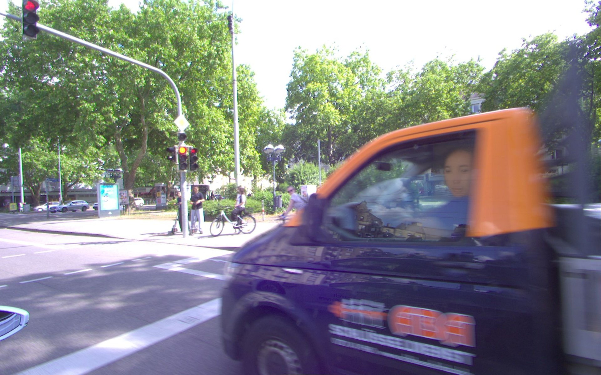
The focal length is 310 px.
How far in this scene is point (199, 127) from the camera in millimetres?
29390

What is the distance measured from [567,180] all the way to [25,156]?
197 feet

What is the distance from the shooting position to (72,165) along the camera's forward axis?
161 feet

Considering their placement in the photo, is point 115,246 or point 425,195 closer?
point 425,195

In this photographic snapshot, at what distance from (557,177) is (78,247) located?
11.8 m

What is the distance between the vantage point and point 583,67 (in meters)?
1.21

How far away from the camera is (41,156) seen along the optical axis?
157 feet

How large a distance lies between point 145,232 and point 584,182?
46.7 ft

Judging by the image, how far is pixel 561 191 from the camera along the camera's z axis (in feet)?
4.92

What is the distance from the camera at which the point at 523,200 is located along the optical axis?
141cm

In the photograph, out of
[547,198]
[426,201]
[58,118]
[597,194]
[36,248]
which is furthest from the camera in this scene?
[58,118]

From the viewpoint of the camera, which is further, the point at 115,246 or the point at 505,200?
the point at 115,246

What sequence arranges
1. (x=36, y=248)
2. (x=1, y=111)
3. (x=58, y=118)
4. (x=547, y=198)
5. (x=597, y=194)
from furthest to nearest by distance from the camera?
(x=58, y=118), (x=1, y=111), (x=36, y=248), (x=547, y=198), (x=597, y=194)

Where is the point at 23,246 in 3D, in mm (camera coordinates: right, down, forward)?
(-9532, 1764, 10552)

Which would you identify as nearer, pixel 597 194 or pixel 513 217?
pixel 597 194

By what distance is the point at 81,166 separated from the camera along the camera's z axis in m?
56.9

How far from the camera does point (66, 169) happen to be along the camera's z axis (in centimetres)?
4768

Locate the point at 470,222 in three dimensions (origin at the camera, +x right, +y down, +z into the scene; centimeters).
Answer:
(88, 15, 159)

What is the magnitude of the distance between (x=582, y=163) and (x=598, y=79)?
1.05 feet

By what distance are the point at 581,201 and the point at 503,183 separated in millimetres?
307

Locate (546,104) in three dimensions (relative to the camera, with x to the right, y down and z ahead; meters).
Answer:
(1.39, -0.48, 1.74)

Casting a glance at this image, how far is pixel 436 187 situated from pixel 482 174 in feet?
0.73

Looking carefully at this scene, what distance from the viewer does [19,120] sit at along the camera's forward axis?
75.3 ft
